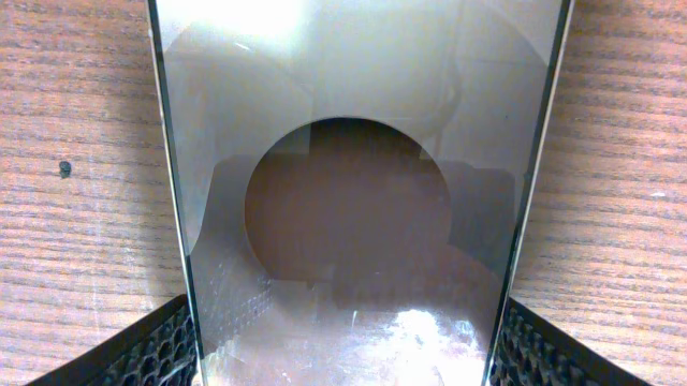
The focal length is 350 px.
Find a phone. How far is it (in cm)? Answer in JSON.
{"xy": [356, 110], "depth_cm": 7.1}
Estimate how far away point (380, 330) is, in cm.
8.6
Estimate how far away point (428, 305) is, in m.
0.084
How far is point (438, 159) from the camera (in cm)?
7.4
